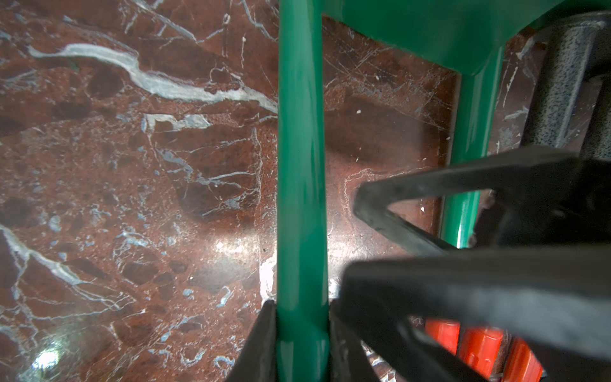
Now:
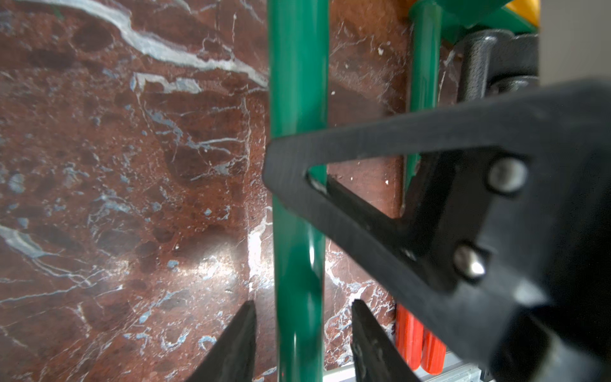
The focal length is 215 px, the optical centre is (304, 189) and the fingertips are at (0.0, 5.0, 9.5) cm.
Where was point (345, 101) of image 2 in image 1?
[373, 120]
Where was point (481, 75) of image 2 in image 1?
[573, 76]
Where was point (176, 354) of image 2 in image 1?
[194, 369]
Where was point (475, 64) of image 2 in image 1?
[565, 61]
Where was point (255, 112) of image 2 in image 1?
[267, 142]
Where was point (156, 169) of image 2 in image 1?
[169, 206]
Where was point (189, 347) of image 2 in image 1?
[205, 364]
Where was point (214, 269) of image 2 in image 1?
[227, 298]
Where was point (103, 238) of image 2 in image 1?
[127, 269]
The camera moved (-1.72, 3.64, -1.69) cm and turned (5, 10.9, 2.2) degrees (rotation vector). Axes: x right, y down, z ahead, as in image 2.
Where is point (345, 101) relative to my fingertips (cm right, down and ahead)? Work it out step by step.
Match in image 1: (373, 120)
Lens distortion: small
Without the rotation = (373, 120) rotated by (-5, -10.9, -2.2) degrees = (327, 141)
Parallax in y = 141 - 101 = 40 px
Pixels from centre = 141 - 189 = -48 px
Depth = (focal length * move down - pixels from centre * move ahead) / parallax = (215 * 3.64 - (-48) * (-1.69)) / 40 = (782.6 - 81.12) / 40 = 701.48 / 40 = 17.5 cm
Right of the camera ~ 3.4 cm
Down from the camera ~ -6.8 cm
From the fingertips = (right, down, depth) - fingertips = (3.4, -6.8, 17.5) - (0.0, 5.0, 9.5) = (3.4, -11.8, 8.0) cm
Would closing now pinch that exact spot? no
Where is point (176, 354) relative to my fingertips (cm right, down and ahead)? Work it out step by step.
Match in image 1: (194, 369)
Lens distortion: small
Without the rotation = (194, 369) rotated by (-5, -10.9, -2.2) degrees = (132, 438)
Parallax in y = 438 - 354 = 84 px
Pixels from centre = 438 - 189 = 249 px
Depth = (focal length * move down - pixels from centre * move ahead) / parallax = (215 * 3.64 - 249 * (-1.69)) / 84 = (782.6 - (-420.81)) / 84 = 1203.41 / 84 = 14.3 cm
Right of the camera ~ -8.5 cm
Down from the camera ~ 10.3 cm
From the fingertips = (right, down, depth) - fingertips = (-8.5, 10.3, 14.3) - (0.0, 5.0, 9.5) = (-8.5, 5.3, 4.8) cm
Would closing now pinch that exact spot? no
